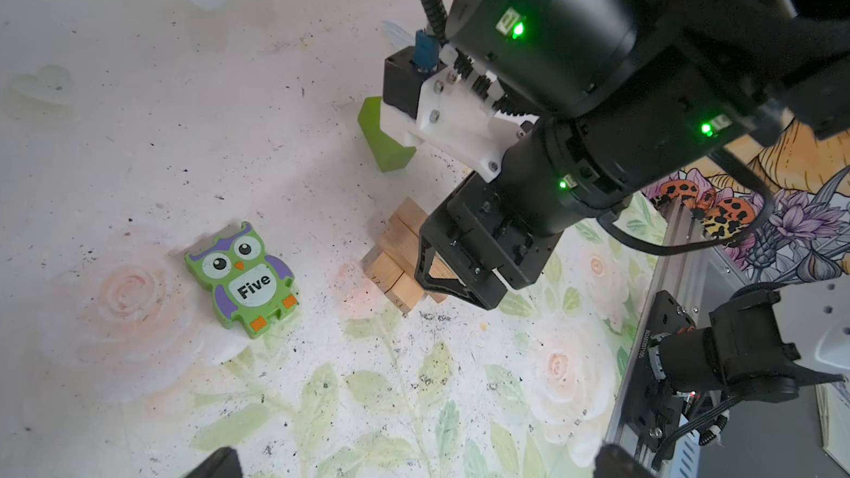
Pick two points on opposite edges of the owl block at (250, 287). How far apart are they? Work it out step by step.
Real size ≈ 6.7 cm
Opposite edges: (219, 236), (271, 321)
Size in the image = √((271 − 219)² + (321 − 236)²) = 100 px
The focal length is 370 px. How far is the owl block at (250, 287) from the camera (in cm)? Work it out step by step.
Depth = focal length × real size / size in the image = 370 × 6.7 / 100 = 24.8 cm
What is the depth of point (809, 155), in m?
0.50
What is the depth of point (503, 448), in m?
0.32
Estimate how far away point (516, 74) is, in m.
0.14
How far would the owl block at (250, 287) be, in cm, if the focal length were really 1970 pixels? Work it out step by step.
Depth = focal length × real size / size in the image = 1970 × 6.7 / 100 = 132.0 cm
